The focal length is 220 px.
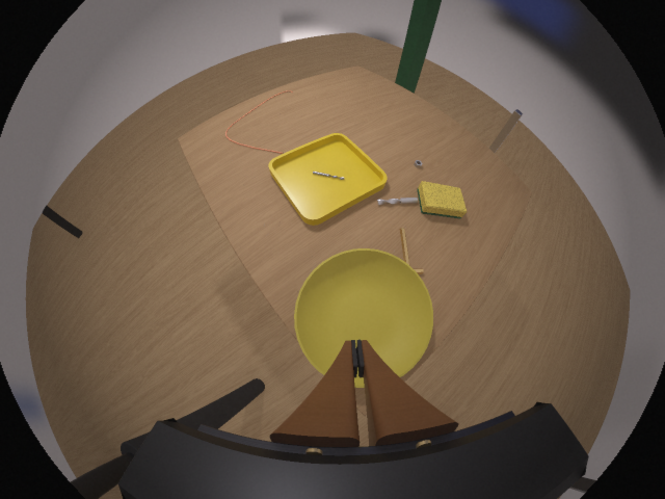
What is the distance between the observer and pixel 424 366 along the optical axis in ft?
3.567

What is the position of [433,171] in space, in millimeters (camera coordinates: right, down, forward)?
(223, -173, 424)

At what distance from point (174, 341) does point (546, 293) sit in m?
2.959

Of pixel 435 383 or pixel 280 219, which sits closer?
pixel 280 219

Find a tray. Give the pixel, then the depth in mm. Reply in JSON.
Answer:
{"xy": [323, 188], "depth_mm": 386}

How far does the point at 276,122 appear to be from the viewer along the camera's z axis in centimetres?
46.8

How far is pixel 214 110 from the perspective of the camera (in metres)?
1.955

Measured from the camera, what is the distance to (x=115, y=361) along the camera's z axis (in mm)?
925

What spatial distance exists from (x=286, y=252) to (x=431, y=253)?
0.801 ft

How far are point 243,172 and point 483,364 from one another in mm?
1656

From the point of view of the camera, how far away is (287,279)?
1.063 ft

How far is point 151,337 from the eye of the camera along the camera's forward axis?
1.050 meters

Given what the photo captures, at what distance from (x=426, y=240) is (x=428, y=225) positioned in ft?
0.109

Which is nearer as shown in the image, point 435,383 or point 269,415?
point 269,415

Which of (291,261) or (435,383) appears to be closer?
(291,261)

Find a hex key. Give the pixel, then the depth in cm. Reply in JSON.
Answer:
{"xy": [406, 252], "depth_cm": 33.9}

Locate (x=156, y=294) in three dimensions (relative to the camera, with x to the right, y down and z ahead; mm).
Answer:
(-1242, 319, 1166)

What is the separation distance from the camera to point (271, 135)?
1.465 feet

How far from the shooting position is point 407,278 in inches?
11.96

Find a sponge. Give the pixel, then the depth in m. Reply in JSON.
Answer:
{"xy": [441, 200], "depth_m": 0.360}

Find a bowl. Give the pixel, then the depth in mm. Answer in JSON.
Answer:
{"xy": [364, 310], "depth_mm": 307}
